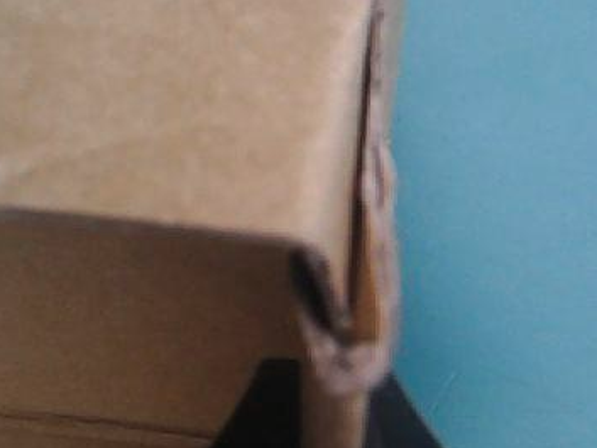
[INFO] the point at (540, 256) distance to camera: 251 mm
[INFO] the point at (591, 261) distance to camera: 250 mm
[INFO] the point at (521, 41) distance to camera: 253 mm
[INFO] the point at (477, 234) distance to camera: 253 mm
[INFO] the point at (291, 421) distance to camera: 99 mm
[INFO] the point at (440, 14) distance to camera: 255 mm
